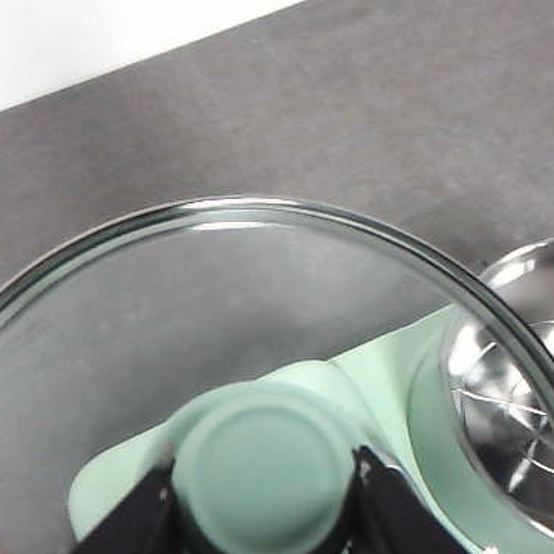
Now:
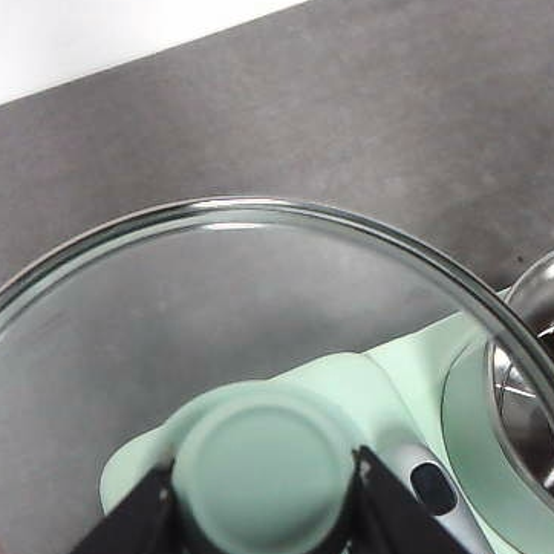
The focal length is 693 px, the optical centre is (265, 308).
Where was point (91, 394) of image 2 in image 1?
[61, 410]
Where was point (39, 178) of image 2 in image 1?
[5, 196]
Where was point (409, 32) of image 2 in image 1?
[370, 42]
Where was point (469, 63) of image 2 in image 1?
[429, 71]
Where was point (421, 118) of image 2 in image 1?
[384, 127]
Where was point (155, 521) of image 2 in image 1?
on the gripper
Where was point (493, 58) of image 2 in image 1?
[453, 66]
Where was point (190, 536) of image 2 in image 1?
on the gripper
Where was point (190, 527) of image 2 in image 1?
on the gripper
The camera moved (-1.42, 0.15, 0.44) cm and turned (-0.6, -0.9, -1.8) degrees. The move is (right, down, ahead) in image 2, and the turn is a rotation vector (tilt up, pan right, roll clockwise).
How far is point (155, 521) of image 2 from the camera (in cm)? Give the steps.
Same point in image 1: it moves with the camera, so can't triangulate
Depth by eye ≈ 9.6 cm
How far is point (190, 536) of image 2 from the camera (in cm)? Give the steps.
Same point in image 1: it moves with the camera, so can't triangulate
Depth by eye ≈ 10.3 cm
